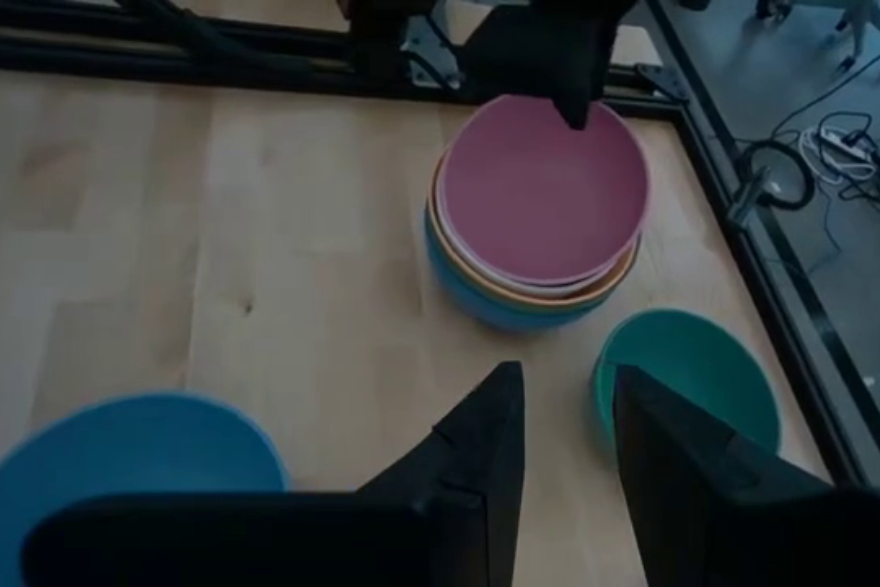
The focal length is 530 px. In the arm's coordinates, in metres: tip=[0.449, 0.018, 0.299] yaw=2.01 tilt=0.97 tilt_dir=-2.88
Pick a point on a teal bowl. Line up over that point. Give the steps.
Teal bowl: at (667, 341)
Spot straight below the gripper: (412, 566)
Gap right in the picture ≈ 0.188 m
Gap up in the picture ≈ 0.170 m
Picture right, in the arm's axes = (cos(yaw), sin(yaw)) = (cos(2.01), sin(2.01)) = (-0.425, 0.905)
Picture up, in the arm's axes = (-sin(yaw), cos(yaw)) = (-0.905, -0.425)
Move = gap right × picture right + gap up × picture up = 0.188 × (-0.425, 0.905) + 0.170 × (-0.905, -0.425) = (-0.234, 0.098) m
New position = tip + move = (0.449, 0.018) + (-0.234, 0.098) = (0.215, 0.116) m
Distance to move = √((-0.234)² + 0.098²) = 0.254 m
Lined up before moving (within 0.02 m)? 0.254 ≥ 0.02, so no
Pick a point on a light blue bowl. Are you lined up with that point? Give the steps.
Light blue bowl: at (150, 442)
Spot straight below the gripper: (412, 566)
Gap right in the picture ≈ -0.164 m
Gap up in the picture ≈ 0.053 m
Picture right, in the arm's axes = (cos(yaw), sin(yaw)) = (cos(2.01), sin(2.01)) = (-0.425, 0.905)
Picture up, in the arm's axes = (-sin(yaw), cos(yaw)) = (-0.905, -0.425)
Move = gap right × picture right + gap up × picture up = -0.164 × (-0.425, 0.905) + 0.053 × (-0.905, -0.425) = (0.022, -0.171) m
New position = tip + move = (0.449, 0.018) + (0.022, -0.171) = (0.471, -0.153) m
Distance to move = √(0.022² + (-0.171)²) = 0.172 m
Lined up (within 0.02 m)? 0.172 ≥ 0.02, so no
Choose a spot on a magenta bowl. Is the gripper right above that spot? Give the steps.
Magenta bowl: at (545, 181)
Spot straight below the gripper: (412, 566)
Gap right in the picture ≈ 0.063 m
Gap up in the picture ≈ 0.258 m
Picture right, in the arm's axes = (cos(yaw), sin(yaw)) = (cos(2.01), sin(2.01)) = (-0.425, 0.905)
Picture up, in the arm's axes = (-sin(yaw), cos(yaw)) = (-0.905, -0.425)
Move = gap right × picture right + gap up × picture up = 0.063 × (-0.425, 0.905) + 0.258 × (-0.905, -0.425) = (-0.260, -0.053) m
New position = tip + move = (0.449, 0.018) + (-0.260, -0.053) = (0.189, -0.035) m
Distance to move = √((-0.260)² + (-0.053)²) = 0.265 m
Lined up (within 0.02 m)? 0.265 ≥ 0.02, so no
